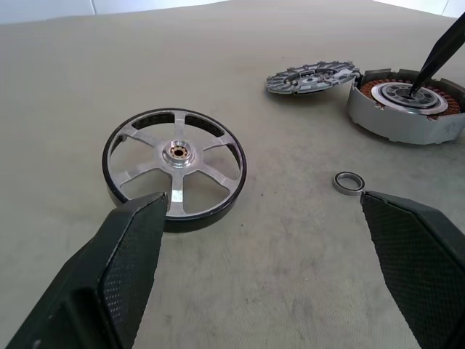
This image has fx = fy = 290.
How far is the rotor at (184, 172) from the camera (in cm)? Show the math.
True span ≈ 7.7 cm
Edge pixels: (112, 133), (235, 200)
Apparent span = √((235 − 112)² + (200 − 133)²) = 140 px
Depth = focal length × true span / apparent span = 290 × 7.7 / 140 = 15.9 cm
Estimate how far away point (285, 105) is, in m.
0.259
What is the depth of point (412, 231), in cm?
7.3
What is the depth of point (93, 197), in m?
0.164
